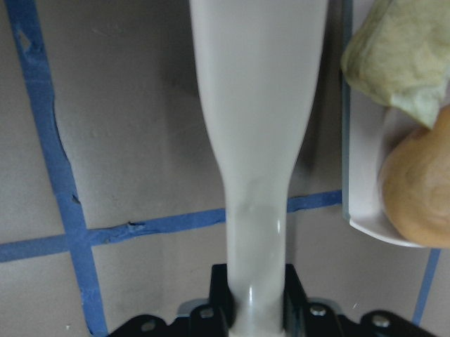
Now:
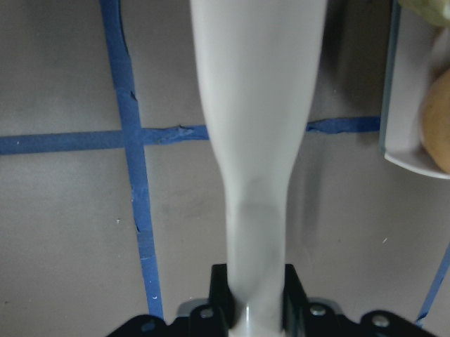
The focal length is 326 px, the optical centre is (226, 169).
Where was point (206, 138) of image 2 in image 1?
[160, 231]
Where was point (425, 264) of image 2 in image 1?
hidden
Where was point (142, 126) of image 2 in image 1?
[87, 227]
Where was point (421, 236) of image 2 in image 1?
[390, 297]
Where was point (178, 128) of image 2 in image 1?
[127, 226]
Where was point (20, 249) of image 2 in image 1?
out of view
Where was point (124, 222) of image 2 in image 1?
[75, 327]
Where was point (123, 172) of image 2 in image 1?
[70, 276]
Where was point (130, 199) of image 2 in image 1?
[80, 303]
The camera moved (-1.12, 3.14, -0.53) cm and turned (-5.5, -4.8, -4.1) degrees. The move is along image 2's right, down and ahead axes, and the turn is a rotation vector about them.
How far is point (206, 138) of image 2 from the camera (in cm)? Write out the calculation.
Match in image 1: (160, 231)
Lens distortion: small
Corrected for the turn = (160, 231) rotated by (5.5, 4.8, 4.1) degrees = (186, 195)
Shift in y = 195 - 138 = 57 px
Pixels from centre = 195 - 169 = 26 px
Depth = (focal length * move down - pixels from centre * move ahead) / shift = (326 * 3.14 - 26 * (-0.53)) / 57 = (1023.64 - (-13.78)) / 57 = 1037.42 / 57 = 18.2 cm
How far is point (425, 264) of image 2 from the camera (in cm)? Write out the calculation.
Match in image 1: hidden, so can't triangulate
Depth: about 26.5 cm
